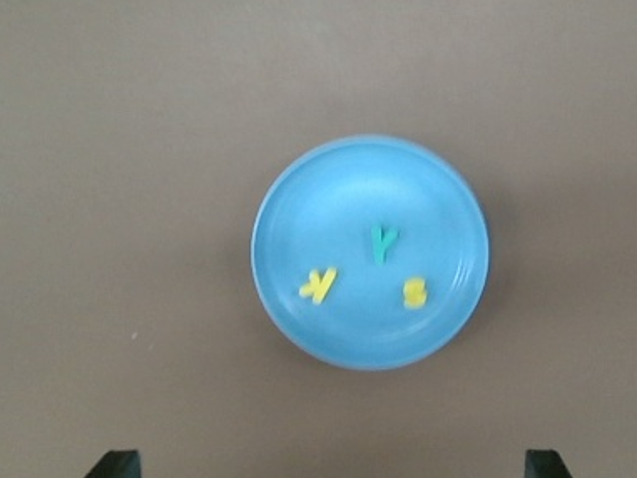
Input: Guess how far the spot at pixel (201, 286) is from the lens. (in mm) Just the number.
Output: 586
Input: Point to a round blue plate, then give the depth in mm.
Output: (338, 203), 554 millimetres
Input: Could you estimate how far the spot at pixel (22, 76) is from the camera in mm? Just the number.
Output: 563
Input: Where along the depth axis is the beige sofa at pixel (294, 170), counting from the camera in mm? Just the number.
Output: Beige sofa not found
